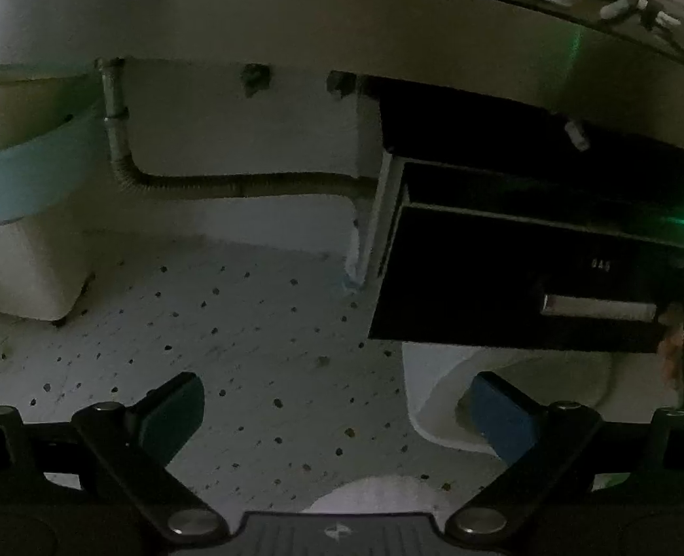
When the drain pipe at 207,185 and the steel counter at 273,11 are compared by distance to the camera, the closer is the steel counter.
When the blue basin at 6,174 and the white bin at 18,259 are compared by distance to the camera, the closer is the blue basin.
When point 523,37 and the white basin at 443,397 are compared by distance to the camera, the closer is point 523,37.
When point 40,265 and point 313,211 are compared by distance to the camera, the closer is point 40,265.
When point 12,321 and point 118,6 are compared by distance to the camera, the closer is point 118,6.
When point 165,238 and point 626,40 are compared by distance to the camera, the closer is point 626,40.
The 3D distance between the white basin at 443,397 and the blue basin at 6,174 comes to 68.3 cm.
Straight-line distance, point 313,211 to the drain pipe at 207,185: 36.5 cm.
